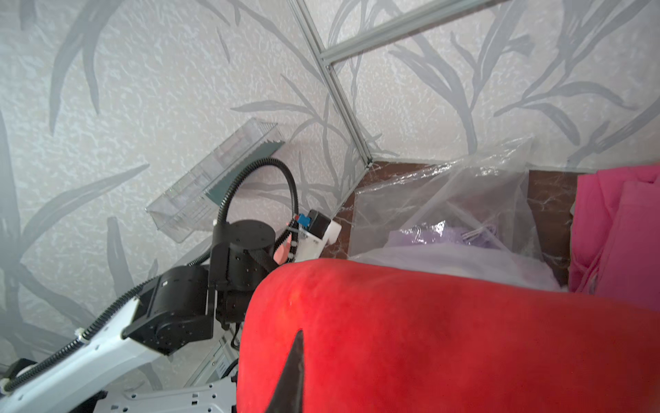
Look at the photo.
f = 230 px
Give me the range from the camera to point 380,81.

It's about 69.6 cm away.

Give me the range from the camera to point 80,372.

It's about 24.8 cm away.

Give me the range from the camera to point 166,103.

It's about 53.6 cm away.

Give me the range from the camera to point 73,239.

It's about 48.3 cm away.

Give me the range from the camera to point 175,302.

It's about 24.3 cm away.

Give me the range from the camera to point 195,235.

It's about 62.8 cm away.

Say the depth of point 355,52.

67.4 cm.

